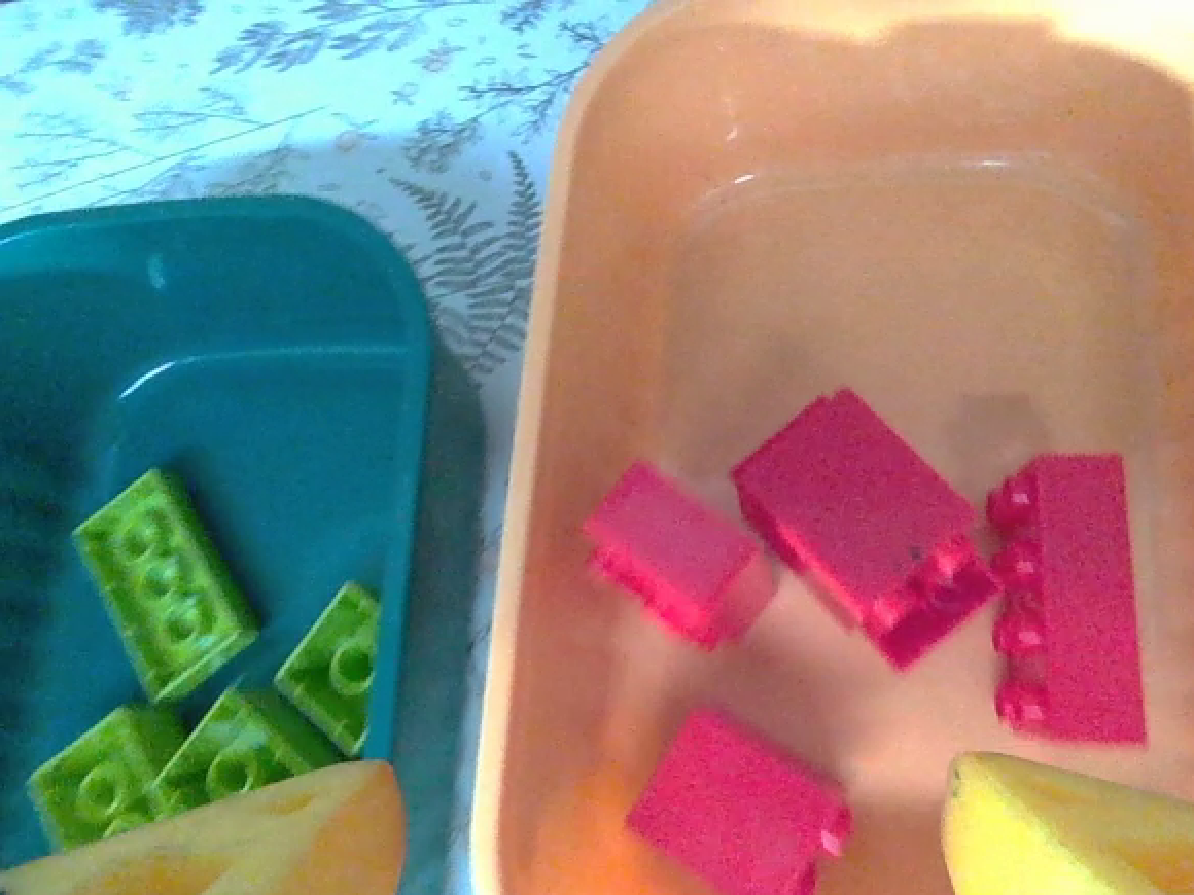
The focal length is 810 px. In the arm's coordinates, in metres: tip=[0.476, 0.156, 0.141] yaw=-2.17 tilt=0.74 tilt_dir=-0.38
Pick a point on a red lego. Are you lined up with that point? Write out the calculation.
Red lego: at (731, 803)
Where the gripper would land, going straight down: (748, 764)
Error right in the image ≈ -0.004 m
Error up in the image ≈ -0.009 m
Image right, in the arm's axes = (cos(yaw), sin(yaw)) = (cos(-2.17), sin(-2.17)) = (-0.564, -0.826)
Image up, in the arm's axes = (-sin(yaw), cos(yaw)) = (0.826, -0.564)
Move = error right × image right + error up × image up = -0.004 × (-0.564, -0.826) + (-0.009) × (0.826, -0.564) = (-0.005, 0.008) m
New position = tip + move = (0.476, 0.156) + (-0.005, 0.008) = (0.471, 0.164) m
Distance to move = √((-0.005)² + 0.008²) = 0.009 m
Lined up (within 0.02 m)? 0.009 < 0.02, so yes
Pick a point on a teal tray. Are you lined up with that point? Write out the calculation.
Teal tray: at (237, 344)
Where the gripper would land, going straight down: (748, 764)
Error right in the image ≈ -0.161 m
Error up in the image ≈ 0.129 m
Image right, in the arm's axes = (cos(yaw), sin(yaw)) = (cos(-2.17), sin(-2.17)) = (-0.564, -0.826)
Image up, in the arm's axes = (-sin(yaw), cos(yaw)) = (0.826, -0.564)
Move = error right × image right + error up × image up = -0.161 × (-0.564, -0.826) + 0.129 × (0.826, -0.564) = (0.197, 0.060) m
New position = tip + move = (0.476, 0.156) + (0.197, 0.060) = (0.673, 0.216) m
Distance to move = √(0.197² + 0.060²) = 0.206 m
Lined up (within 0.02 m)? 0.206 ≥ 0.02, so no
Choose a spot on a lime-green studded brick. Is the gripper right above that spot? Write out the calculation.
Lime-green studded brick: at (184, 618)
Where the gripper would land, going straight down: (748, 764)
Error right in the image ≈ -0.167 m
Error up in the image ≈ 0.041 m
Image right, in the arm's axes = (cos(yaw), sin(yaw)) = (cos(-2.17), sin(-2.17)) = (-0.564, -0.826)
Image up, in the arm's axes = (-sin(yaw), cos(yaw)) = (0.826, -0.564)
Move = error right × image right + error up × image up = -0.167 × (-0.564, -0.826) + 0.041 × (0.826, -0.564) = (0.128, 0.115) m
New position = tip + move = (0.476, 0.156) + (0.128, 0.115) = (0.604, 0.271) m
Distance to move = √(0.128² + 0.115²) = 0.172 m
Lined up (within 0.02 m)? 0.172 ≥ 0.02, so no
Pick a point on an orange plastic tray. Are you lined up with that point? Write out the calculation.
Orange plastic tray: at (1020, 221)
Where the gripper would land, going straight down: (748, 764)
Error right in the image ≈ 0.082 m
Error up in the image ≈ 0.143 m
Image right, in the arm's axes = (cos(yaw), sin(yaw)) = (cos(-2.17), sin(-2.17)) = (-0.564, -0.826)
Image up, in the arm's axes = (-sin(yaw), cos(yaw)) = (0.826, -0.564)
Move = error right × image right + error up × image up = 0.082 × (-0.564, -0.826) + 0.143 × (0.826, -0.564) = (0.072, -0.148) m
New position = tip + move = (0.476, 0.156) + (0.072, -0.148) = (0.548, 0.008) m
Distance to move = √(0.072² + (-0.148)²) = 0.165 m
Lined up (within 0.02 m)? 0.165 ≥ 0.02, so no
